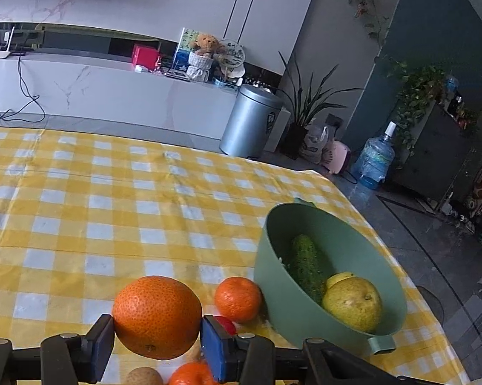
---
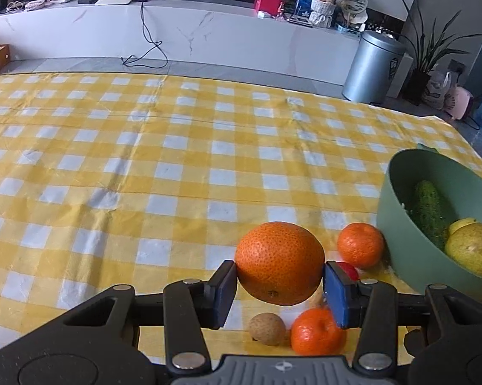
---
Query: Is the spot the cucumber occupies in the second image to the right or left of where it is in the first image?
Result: Right
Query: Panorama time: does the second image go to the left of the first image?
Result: Yes
